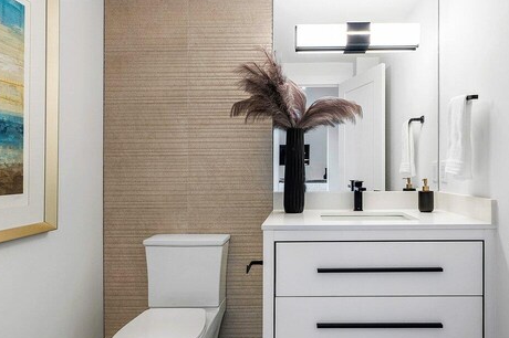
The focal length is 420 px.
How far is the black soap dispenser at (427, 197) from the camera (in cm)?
217.8
